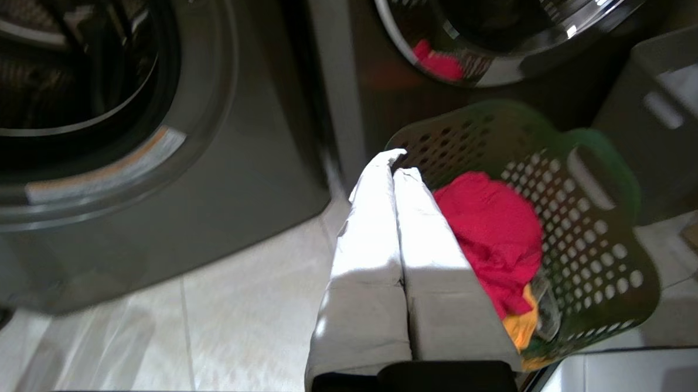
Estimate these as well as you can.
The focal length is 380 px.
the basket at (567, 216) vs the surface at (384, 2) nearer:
The surface at (384, 2).
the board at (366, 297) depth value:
Not visible.
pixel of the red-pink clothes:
(490, 227)
